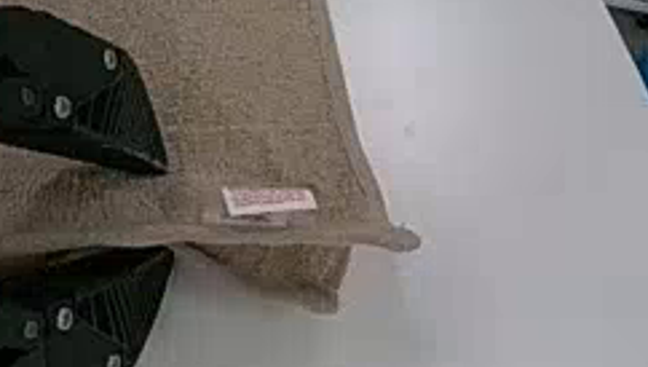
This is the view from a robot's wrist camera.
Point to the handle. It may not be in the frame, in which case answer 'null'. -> null
distance from camera to the little white tag? Reply in plain English. It may not be in the frame, in which case answer 'null'. -> Relative to the camera, the little white tag sits at a depth of 23.2 cm.
Depth of pixel 352,271 from the viewer? Reply in plain English. -> The range from the camera to pixel 352,271 is 23.6 cm.
In the actual world, pixel 579,132 is how far from pixel 175,365? Reply in plain English. -> distance from pixel 579,132 to pixel 175,365 is roughly 25.2 cm
